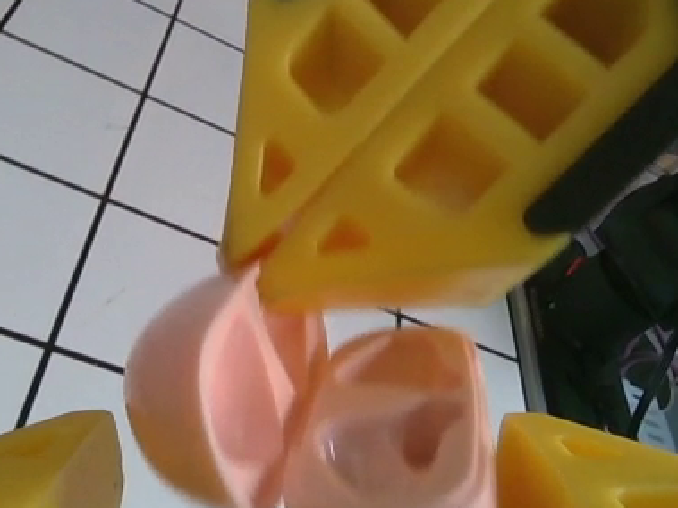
The camera sees the spot at pixel (56, 244) at a depth of three hundred sixty-five millimetres.
Relative to the camera, the spot at pixel (398, 315) sits at a depth of four hundred sixty-eight millimetres.
The spot at pixel (147, 313) lies at roughly three hundred seventy-two millimetres from the camera.
Of the spot at pixel (217, 165) and the spot at pixel (279, 151), the lower depth value goes to the spot at pixel (279, 151).
Straight-line distance, the spot at pixel (648, 321) to the spot at pixel (56, 244): three hundred eighty-one millimetres.
Seen from the camera, the spot at pixel (310, 281) lies at a depth of eighty-eight millimetres.
